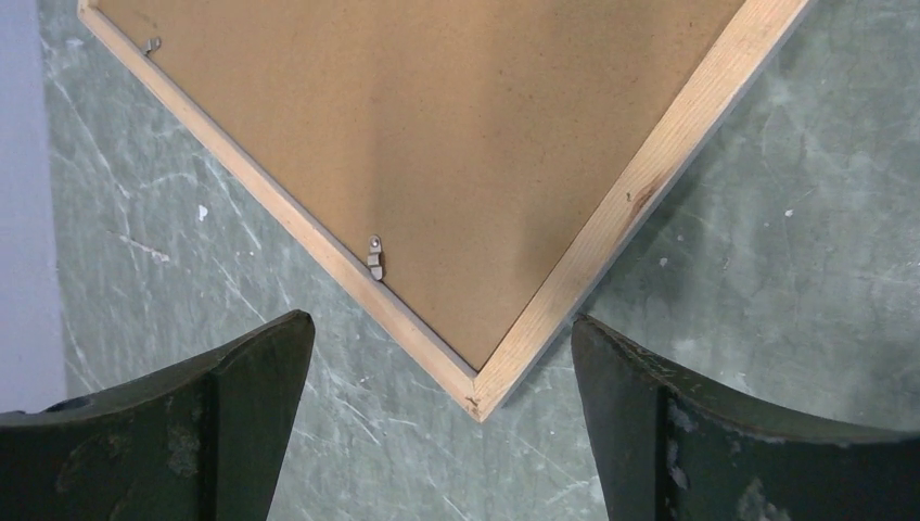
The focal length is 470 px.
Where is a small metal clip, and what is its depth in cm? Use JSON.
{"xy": [374, 263], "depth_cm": 24.3}
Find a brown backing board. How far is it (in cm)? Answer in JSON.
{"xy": [455, 152], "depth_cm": 21.4}
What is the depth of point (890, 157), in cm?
14.7
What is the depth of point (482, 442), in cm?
24.1
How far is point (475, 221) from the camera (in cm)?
21.3
